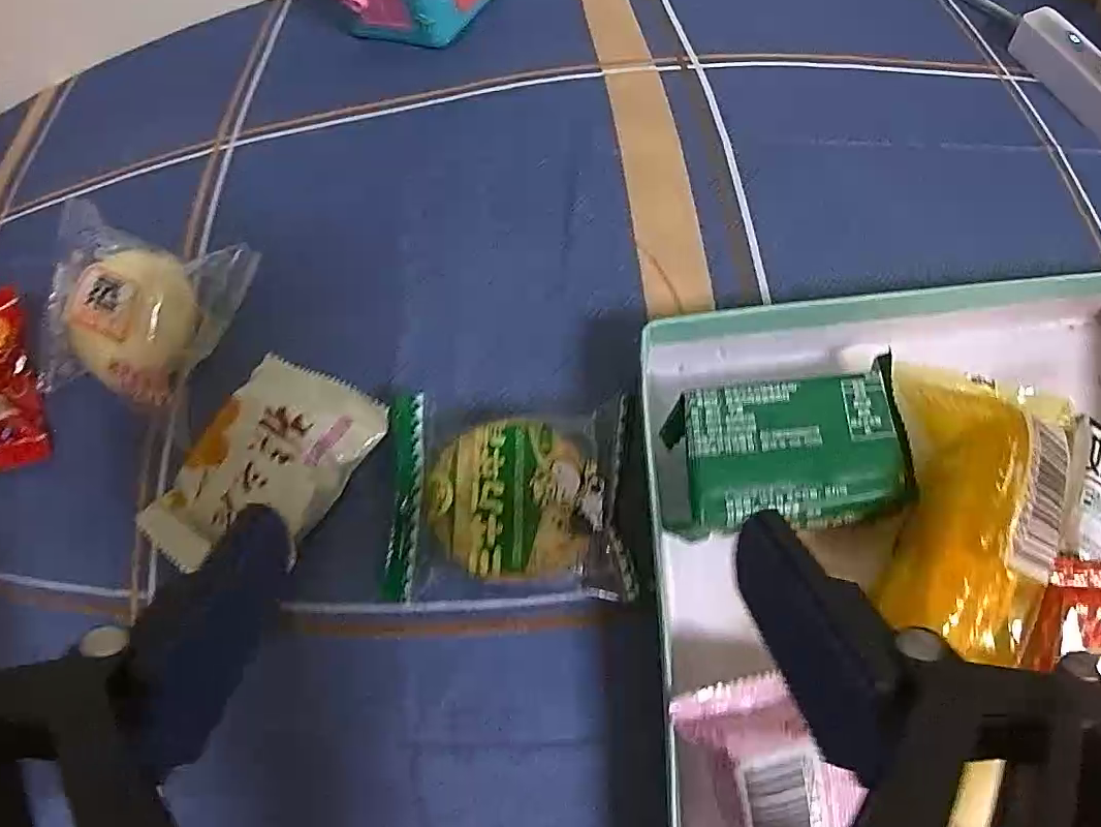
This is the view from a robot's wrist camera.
After swapping the positions of the pink packet at x=754, y=774 and the round green-wrapped biscuit in an editor, which side of the round green-wrapped biscuit is the pink packet at x=754, y=774 on, left or right?
=> left
In a frame centered on the green packet at x=788, y=450 with image x pointing right, is the x coordinate of the round green-wrapped biscuit positive or negative?
=> negative
Which horizontal direction in the camera image points from the green packet at x=788, y=450 toward the bun: right or left?
=> left
From the camera's view, which of right or left makes the statement 'the cream packet at x=268, y=458 lies to the ___ of the pink packet at x=754, y=774' untrue?
=> right
Would a gripper nudging the cream packet at x=268, y=458 straight to the image's vertical midline push it right or left?
=> right
